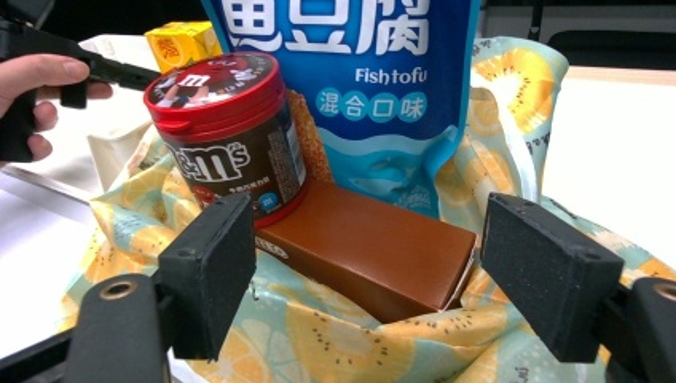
the brown box @ 375,246 camera range	16.9 centimeters.
the blue Fish tofu bag @ 351,72 camera range	17.6 centimeters.
the spot at pixel 265,185 camera range	17.2 centimeters.
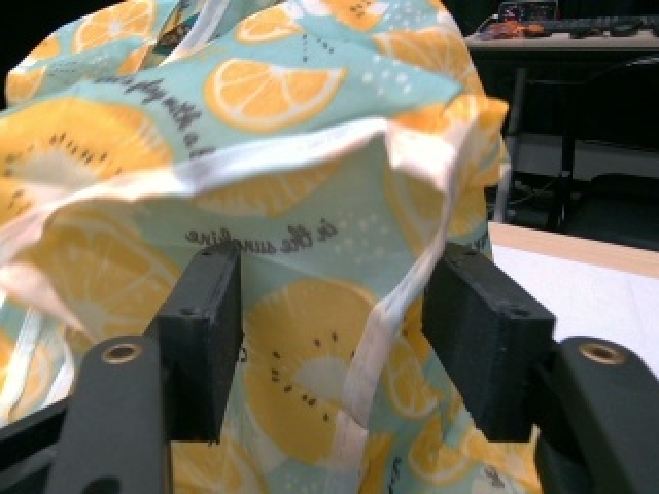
the bag @ 272,186 camera range	9.4 centimeters.
the spot at pixel 462,373 camera range	8.7 centimeters.
the spot at pixel 3,235 camera range	10.7 centimeters.
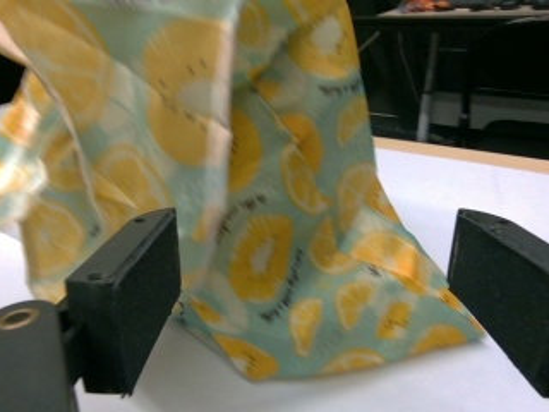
the spot at pixel 78,294 camera range	6.4 centimeters.
the spot at pixel 2,251 camera range	36.4 centimeters.
the spot at pixel 283,139 camera range	19.6 centimeters.
